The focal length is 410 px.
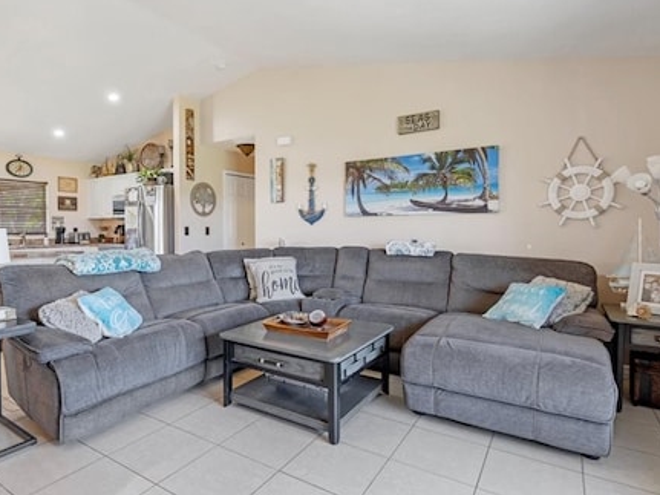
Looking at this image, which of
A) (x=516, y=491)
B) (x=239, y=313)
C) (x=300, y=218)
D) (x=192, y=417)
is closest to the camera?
(x=516, y=491)

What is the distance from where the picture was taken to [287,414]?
2477mm

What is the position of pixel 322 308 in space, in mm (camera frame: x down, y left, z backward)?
(513, 87, -3505)

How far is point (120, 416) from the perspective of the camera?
2307mm

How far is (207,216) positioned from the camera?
589cm

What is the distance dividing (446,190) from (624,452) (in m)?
2.37

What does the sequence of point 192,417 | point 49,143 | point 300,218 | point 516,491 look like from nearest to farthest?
point 516,491 → point 192,417 → point 300,218 → point 49,143

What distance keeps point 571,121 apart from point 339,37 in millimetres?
2090

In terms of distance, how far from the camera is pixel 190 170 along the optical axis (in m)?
5.57

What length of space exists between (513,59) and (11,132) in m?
6.20

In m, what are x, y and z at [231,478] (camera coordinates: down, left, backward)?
(1.09, 0.47, -1.93)

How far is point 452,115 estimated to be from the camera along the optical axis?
13.1 ft

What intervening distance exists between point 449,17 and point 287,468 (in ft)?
10.2

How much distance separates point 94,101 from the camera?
506 centimetres

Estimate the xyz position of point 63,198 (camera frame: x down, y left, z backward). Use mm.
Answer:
(-835, 4543, -6476)

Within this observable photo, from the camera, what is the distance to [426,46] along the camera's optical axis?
3647 millimetres

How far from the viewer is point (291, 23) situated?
11.6 ft

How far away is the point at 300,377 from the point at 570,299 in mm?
1940

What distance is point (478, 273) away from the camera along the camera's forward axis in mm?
3548

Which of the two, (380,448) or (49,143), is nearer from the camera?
(380,448)

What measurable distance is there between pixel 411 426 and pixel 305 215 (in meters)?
2.80

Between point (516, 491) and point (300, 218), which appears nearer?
point (516, 491)
